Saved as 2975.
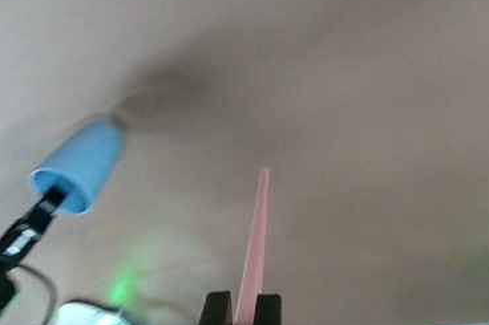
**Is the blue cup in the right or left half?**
Left

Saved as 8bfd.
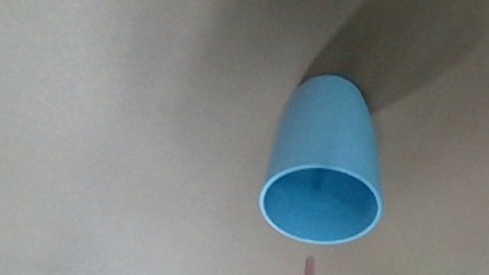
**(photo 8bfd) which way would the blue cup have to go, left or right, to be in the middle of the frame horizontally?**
Left

